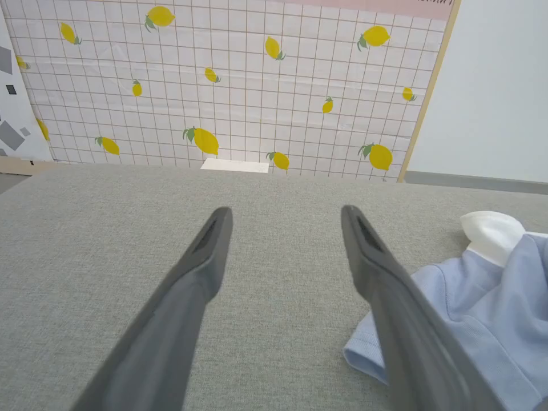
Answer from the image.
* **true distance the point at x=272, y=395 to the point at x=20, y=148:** 1253 mm.
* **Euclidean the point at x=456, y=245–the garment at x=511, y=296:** 104 mm.
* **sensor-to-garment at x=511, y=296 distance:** 210 mm.
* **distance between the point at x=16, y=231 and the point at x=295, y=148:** 754 mm.
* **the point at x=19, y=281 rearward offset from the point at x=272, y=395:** 59 mm.
